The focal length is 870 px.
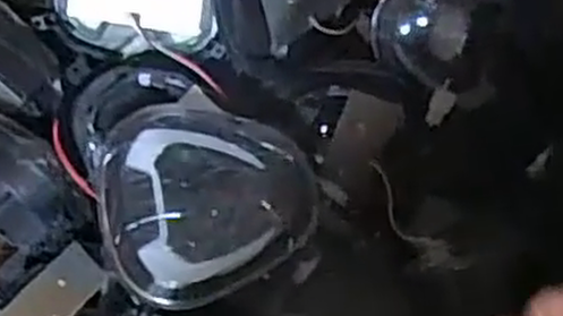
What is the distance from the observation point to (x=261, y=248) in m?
0.603

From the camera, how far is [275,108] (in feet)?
2.327

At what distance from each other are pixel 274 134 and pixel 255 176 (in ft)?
0.112

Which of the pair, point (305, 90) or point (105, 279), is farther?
point (305, 90)

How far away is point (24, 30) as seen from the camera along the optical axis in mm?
670

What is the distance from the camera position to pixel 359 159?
72.7 centimetres

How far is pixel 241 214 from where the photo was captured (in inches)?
23.85

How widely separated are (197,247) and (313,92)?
19.0 cm

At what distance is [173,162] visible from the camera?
618 mm

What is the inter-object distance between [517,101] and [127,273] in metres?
0.342

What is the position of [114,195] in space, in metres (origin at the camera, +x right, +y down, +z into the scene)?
(-0.112, 0.025, 0.596)

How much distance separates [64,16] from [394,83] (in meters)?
0.274

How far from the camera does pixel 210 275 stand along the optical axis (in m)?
0.597

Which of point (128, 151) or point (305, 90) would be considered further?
point (305, 90)

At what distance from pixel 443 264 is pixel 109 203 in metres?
0.266

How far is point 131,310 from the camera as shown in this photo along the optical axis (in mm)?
612

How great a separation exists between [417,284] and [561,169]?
0.474ft

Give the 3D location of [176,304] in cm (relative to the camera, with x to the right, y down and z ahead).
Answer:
(-7.2, 10.0, 59.9)

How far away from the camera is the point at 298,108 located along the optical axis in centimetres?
71.4

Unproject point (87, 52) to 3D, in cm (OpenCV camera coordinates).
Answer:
(-15.4, -8.4, 70.8)

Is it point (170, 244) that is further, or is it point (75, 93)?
point (75, 93)
